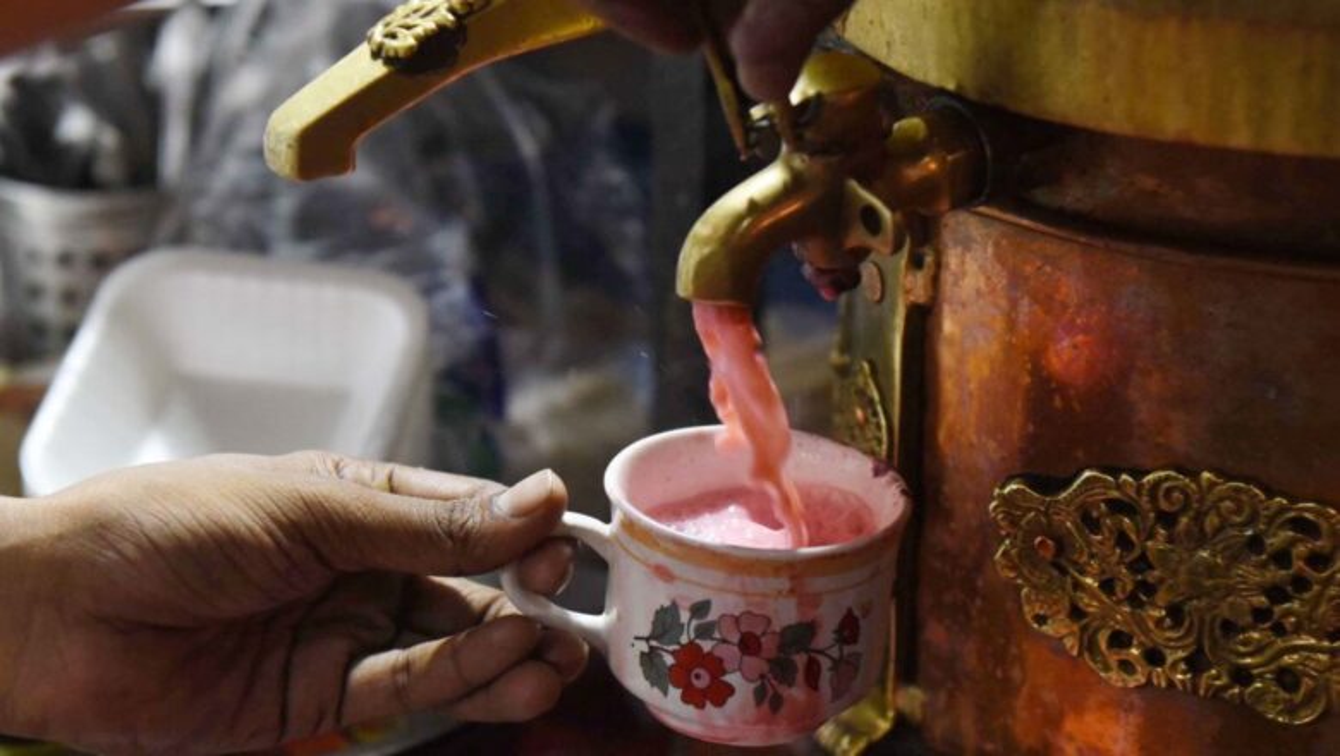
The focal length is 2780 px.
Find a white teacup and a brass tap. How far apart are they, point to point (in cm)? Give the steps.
White teacup: at (734, 598), depth ≈ 73.3 cm
Brass tap: at (832, 182), depth ≈ 69.9 cm
Offset in the image plane ≈ 11.0 cm
Depth offset = 73.3 - 69.9 = 3.4 cm
Distance = √(offset in the image plane² + depth offset²) = √(11.0² + 3.4²) = 11.5 cm
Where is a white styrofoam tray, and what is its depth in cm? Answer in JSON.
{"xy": [232, 366], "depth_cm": 113.2}
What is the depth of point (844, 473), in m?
0.776
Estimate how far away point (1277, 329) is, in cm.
68.7
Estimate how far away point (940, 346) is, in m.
0.756
